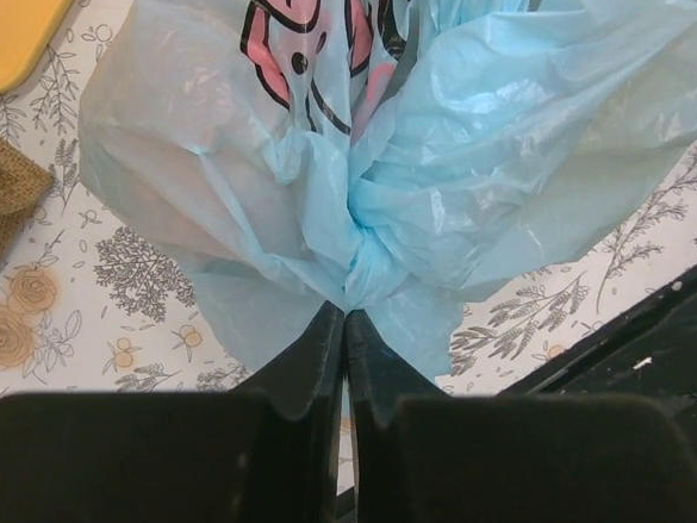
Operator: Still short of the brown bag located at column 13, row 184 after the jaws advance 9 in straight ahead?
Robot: no
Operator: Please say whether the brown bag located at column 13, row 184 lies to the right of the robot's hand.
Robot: no
